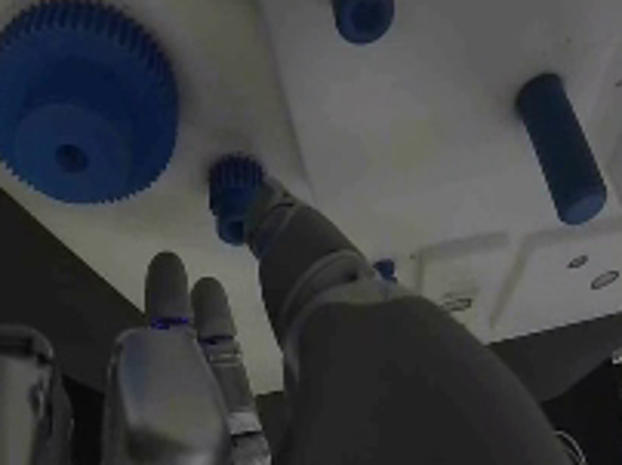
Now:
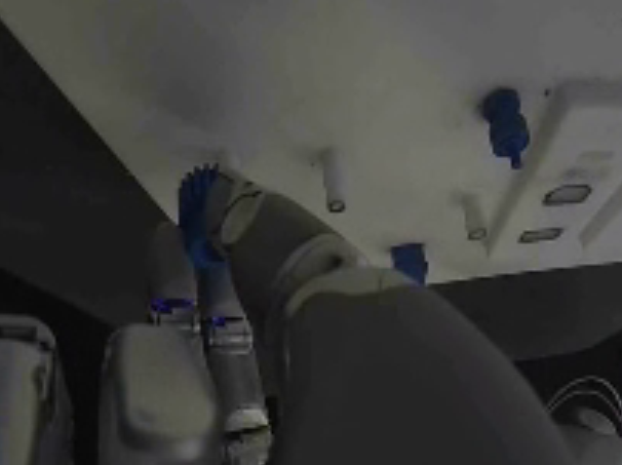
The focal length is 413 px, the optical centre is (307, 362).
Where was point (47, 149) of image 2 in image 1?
[102, 314]
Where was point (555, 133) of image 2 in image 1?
[422, 279]
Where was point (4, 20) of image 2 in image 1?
[82, 262]
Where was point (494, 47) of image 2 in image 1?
[363, 244]
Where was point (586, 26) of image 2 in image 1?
[421, 220]
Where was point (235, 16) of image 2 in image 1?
[208, 258]
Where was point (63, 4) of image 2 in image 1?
[115, 257]
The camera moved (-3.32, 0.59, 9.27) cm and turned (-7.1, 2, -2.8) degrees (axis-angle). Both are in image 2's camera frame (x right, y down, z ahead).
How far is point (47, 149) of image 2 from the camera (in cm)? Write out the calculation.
Match in image 1: (102, 314)
Lens distortion: too large to triangulate
Depth by eye ≈ 12.5 cm
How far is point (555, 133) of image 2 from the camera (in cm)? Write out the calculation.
Match in image 1: (422, 279)
Lens distortion: too large to triangulate
Depth by eye ≈ 12.9 cm
